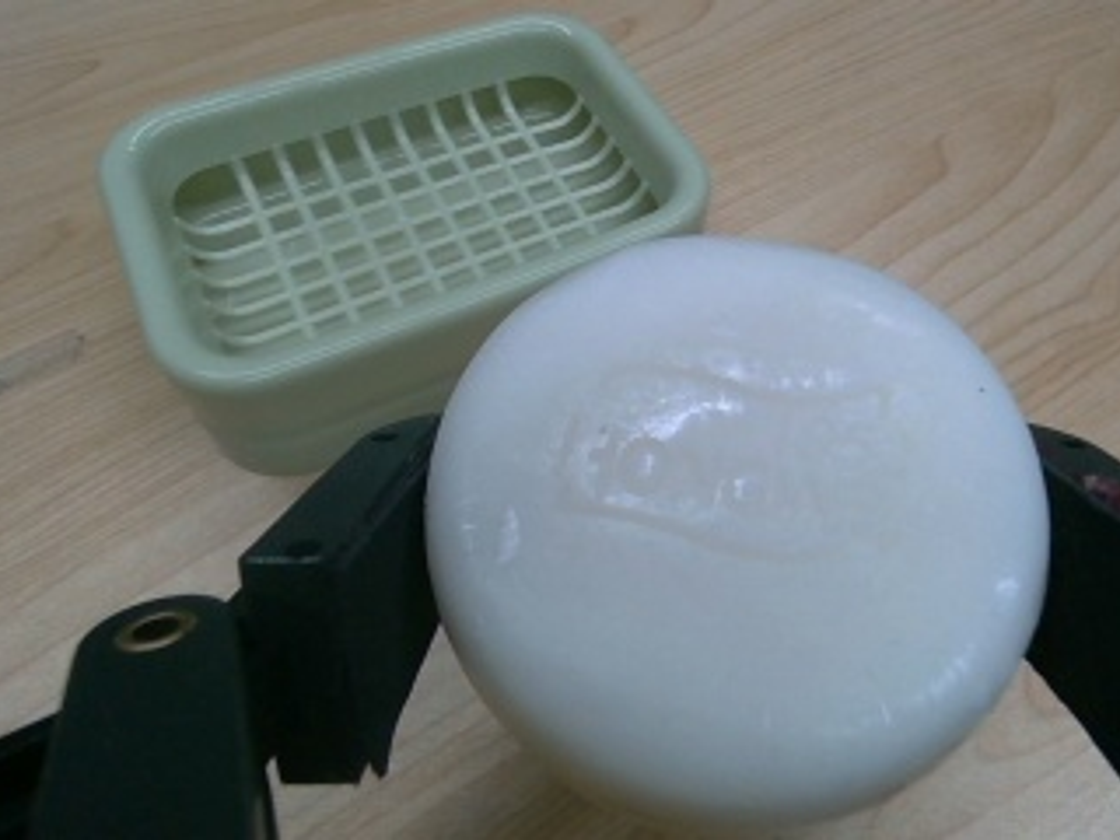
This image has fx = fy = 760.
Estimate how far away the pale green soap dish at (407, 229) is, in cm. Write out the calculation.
Physical size ≈ 12.3 cm
Edges: (145, 334), (643, 86)
Size in pixels = √((643 - 145)² + (334 - 86)²) = 556 px
Distance = focal length · physical size / size in pixels = 760 · 12.3 / 556 = 16.8 cm
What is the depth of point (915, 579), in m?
0.069
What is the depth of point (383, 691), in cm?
7.2
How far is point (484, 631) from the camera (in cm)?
7.0
